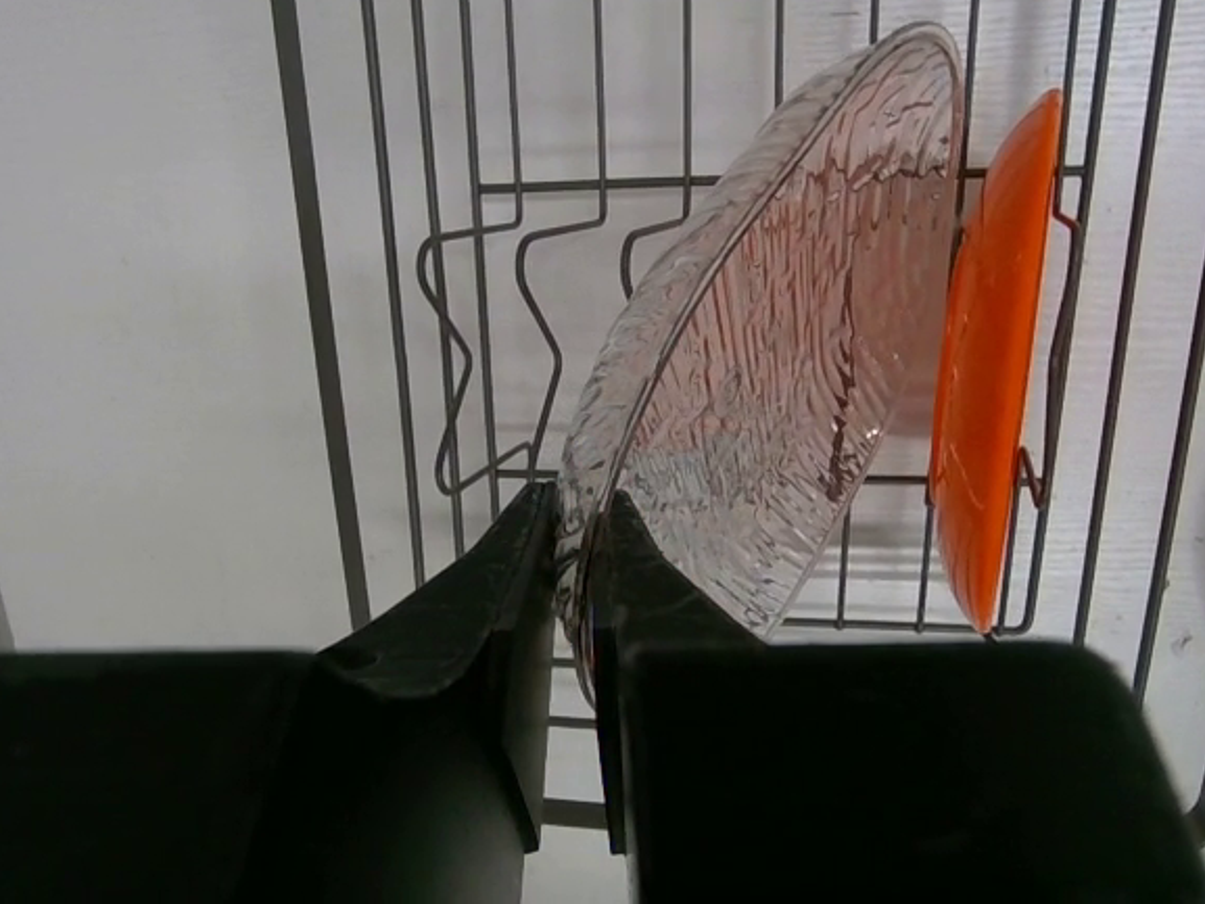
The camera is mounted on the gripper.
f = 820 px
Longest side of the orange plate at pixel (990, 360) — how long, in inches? Approx. 4.7 inches
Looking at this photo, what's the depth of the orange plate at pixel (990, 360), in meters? Approx. 0.177 meters
